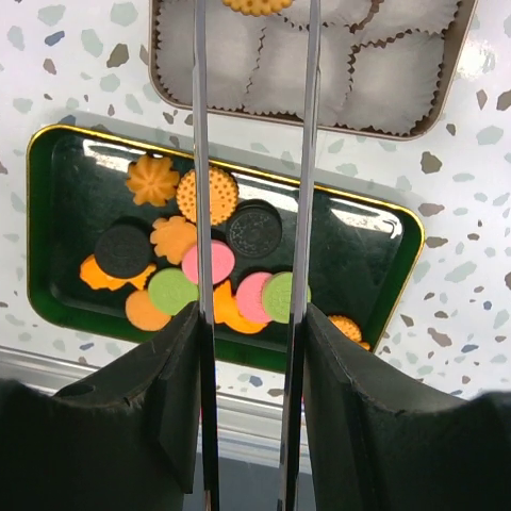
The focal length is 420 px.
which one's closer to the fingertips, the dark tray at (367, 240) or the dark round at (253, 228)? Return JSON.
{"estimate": "dark round"}
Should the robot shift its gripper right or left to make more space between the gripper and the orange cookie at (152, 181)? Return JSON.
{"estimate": "right"}
